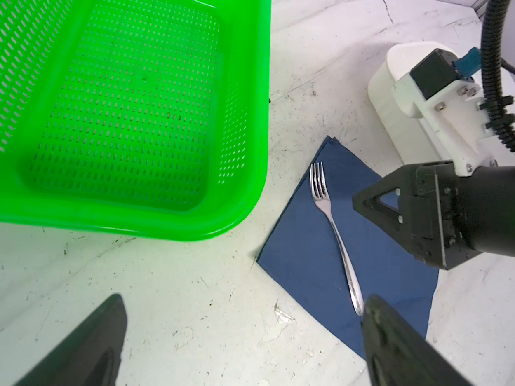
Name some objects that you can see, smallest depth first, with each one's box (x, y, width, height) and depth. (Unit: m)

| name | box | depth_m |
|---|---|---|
| dark blue napkin | [257, 137, 181, 221] | 0.316 |
| silver fork | [309, 163, 55, 154] | 0.352 |

